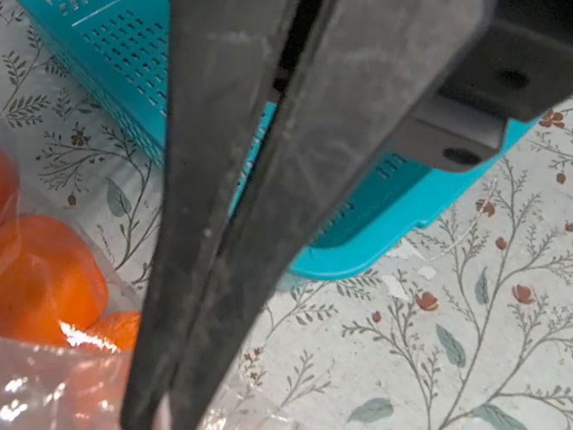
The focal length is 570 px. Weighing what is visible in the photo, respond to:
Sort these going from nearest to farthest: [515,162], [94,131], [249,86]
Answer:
1. [249,86]
2. [94,131]
3. [515,162]

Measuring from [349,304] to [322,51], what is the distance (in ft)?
0.964

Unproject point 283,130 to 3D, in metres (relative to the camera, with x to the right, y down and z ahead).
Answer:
(-0.001, -0.011, 0.081)

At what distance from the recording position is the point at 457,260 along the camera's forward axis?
0.392 m

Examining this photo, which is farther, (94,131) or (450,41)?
(94,131)

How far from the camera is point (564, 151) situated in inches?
17.69

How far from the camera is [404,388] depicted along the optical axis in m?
0.346

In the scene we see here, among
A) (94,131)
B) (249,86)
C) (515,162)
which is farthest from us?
(515,162)

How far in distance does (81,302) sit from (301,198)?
0.724 ft

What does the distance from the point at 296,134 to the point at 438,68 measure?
0.020 m

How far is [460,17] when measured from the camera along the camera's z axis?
3.23 inches

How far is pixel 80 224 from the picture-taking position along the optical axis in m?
0.362

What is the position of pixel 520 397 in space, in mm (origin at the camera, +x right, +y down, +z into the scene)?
(117, 88, 354)

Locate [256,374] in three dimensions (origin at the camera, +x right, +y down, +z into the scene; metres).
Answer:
(-0.021, 0.082, 0.333)

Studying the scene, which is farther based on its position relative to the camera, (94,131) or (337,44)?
(94,131)

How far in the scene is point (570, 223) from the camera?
0.419m

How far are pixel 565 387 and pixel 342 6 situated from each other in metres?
0.332

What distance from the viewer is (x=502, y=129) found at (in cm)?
13.3

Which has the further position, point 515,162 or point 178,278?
point 515,162

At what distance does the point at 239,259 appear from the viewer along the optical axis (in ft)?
0.274

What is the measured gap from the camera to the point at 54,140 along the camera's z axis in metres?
0.391

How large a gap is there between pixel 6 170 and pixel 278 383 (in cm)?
18.5
